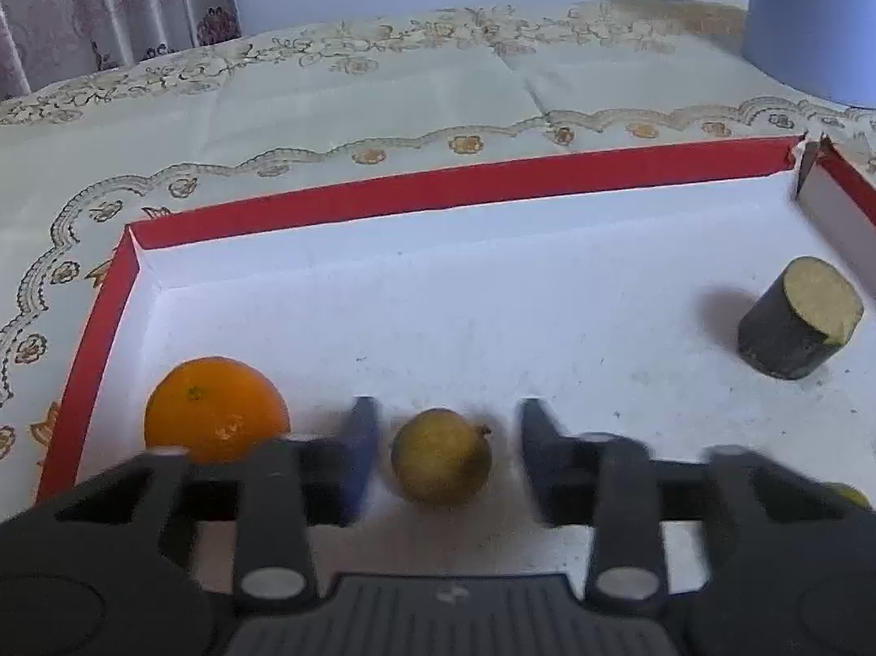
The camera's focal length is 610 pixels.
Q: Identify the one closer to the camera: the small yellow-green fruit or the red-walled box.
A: The small yellow-green fruit.
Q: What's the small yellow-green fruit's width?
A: Approx. 27 millimeters.
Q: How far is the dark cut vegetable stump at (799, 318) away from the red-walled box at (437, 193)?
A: Approx. 143 millimeters.
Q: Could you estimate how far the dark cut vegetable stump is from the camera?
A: Approx. 173 millimeters.
